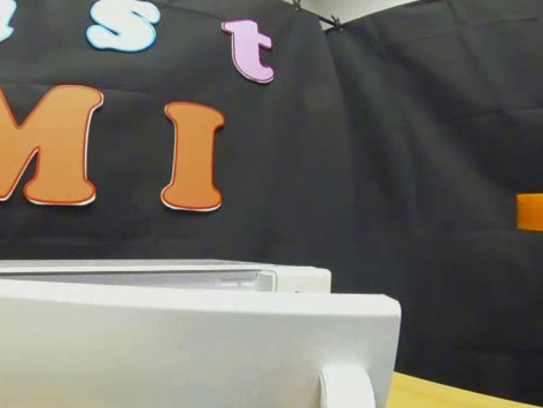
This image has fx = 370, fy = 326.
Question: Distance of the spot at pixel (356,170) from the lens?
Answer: About 104.9 cm

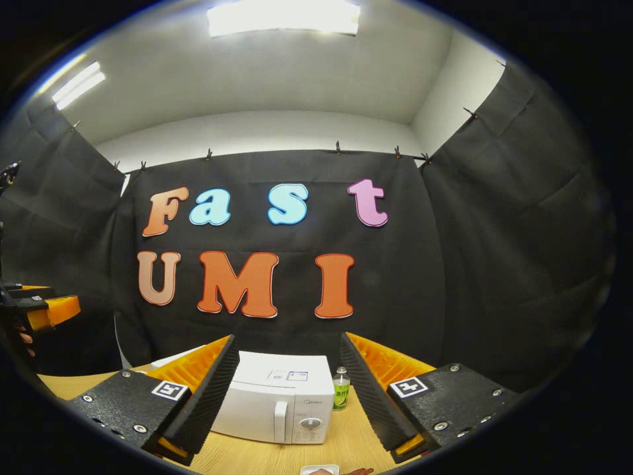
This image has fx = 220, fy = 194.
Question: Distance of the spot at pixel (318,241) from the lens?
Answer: About 89.5 cm

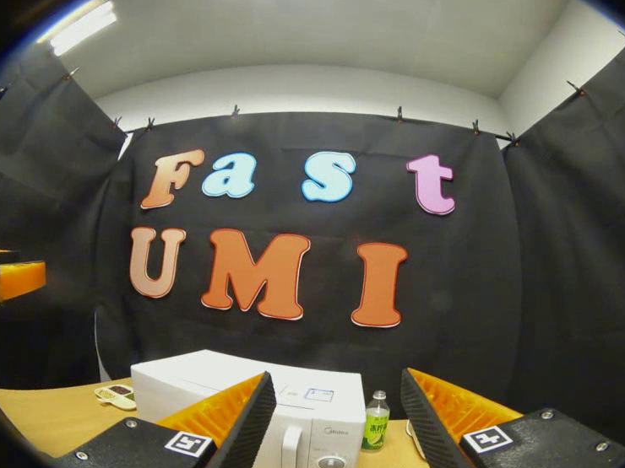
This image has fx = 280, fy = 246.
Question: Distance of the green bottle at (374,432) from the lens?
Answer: About 44.3 cm

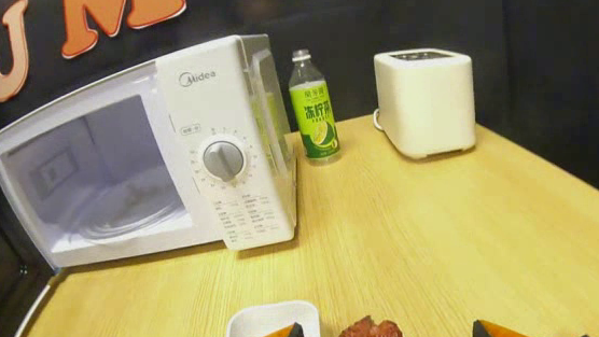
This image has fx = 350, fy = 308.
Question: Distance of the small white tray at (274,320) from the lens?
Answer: About 23.2 cm

